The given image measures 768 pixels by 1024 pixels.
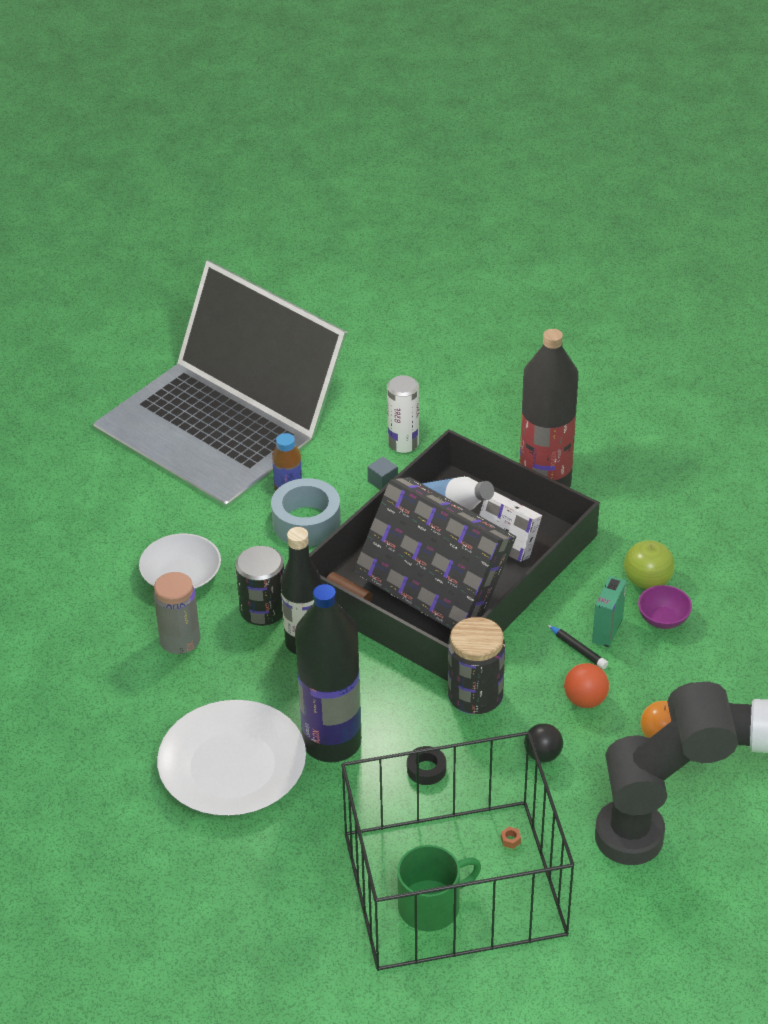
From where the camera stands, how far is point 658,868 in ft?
9.13

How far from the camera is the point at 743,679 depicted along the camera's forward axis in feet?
9.95

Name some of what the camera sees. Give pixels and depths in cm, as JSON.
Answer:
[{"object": "bottle", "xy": [286, 460], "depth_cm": 328.9}]

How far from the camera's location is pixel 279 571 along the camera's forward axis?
10.056ft

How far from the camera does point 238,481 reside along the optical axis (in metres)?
3.35

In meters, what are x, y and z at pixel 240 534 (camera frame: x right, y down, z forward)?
(-0.234, 0.037, 3.278)

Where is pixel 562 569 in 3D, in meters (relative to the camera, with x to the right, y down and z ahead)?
(0.285, 0.092, 3.202)

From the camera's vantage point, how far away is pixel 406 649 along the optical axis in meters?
3.06

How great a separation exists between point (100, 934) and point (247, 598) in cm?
60.1

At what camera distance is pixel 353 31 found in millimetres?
4430

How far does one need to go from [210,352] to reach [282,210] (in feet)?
1.71

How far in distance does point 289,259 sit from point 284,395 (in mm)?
464

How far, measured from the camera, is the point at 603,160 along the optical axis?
4.05 m

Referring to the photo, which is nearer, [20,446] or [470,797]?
[470,797]

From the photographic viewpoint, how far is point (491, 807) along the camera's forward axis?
2.86 meters

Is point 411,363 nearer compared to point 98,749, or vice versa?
point 98,749

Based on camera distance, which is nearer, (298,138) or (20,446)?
(20,446)

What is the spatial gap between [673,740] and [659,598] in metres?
0.52
